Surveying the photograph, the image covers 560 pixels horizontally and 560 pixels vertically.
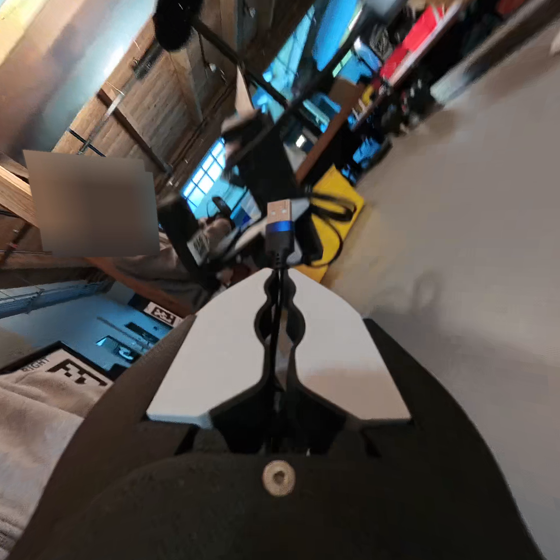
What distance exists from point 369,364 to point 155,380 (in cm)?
5.9

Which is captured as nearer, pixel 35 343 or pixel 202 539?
pixel 202 539

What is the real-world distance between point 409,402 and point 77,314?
5.835 m

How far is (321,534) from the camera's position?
0.140 ft

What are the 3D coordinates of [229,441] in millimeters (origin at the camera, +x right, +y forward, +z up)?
(-13, 71, -43)

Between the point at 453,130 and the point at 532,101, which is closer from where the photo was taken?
the point at 532,101

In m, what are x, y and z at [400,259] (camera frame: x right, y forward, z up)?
(0.144, 0.328, 0.023)

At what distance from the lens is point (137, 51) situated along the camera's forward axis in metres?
3.458

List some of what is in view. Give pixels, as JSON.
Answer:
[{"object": "thin black cable", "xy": [277, 314]}]

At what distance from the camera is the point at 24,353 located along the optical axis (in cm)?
337.8

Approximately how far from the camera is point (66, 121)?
200.3 cm

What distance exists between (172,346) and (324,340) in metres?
0.047

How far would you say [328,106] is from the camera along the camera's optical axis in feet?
14.102

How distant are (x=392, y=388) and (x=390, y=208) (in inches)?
17.52

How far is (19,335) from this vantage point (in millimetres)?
3530

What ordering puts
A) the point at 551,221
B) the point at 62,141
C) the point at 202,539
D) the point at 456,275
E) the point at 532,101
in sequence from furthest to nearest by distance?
the point at 62,141 → the point at 532,101 → the point at 456,275 → the point at 551,221 → the point at 202,539

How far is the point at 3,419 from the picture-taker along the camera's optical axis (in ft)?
0.837

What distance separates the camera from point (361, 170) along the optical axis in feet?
2.996
